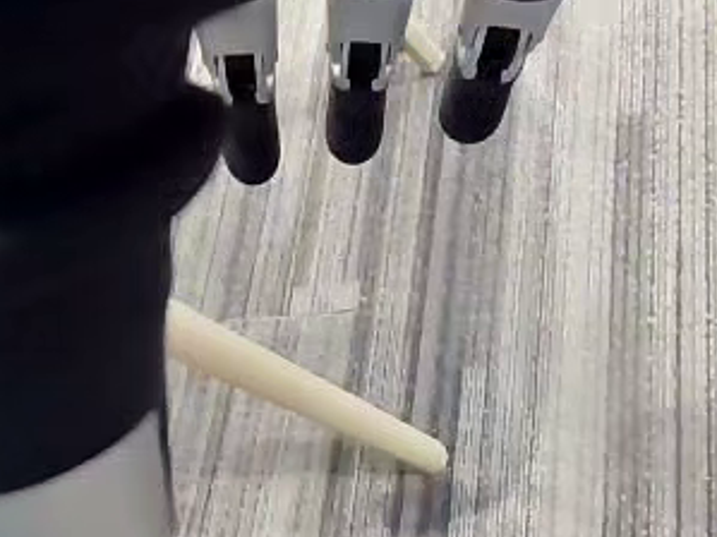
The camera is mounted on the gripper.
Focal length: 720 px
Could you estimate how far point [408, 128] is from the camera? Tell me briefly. Roughly 65.8 centimetres from the viewpoint.
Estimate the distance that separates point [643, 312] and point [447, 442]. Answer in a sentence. They're about 15.9 centimetres apart.
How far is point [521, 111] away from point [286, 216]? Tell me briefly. Roughly 24.7 centimetres.
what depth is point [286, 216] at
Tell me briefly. Depth: 70.8 centimetres.
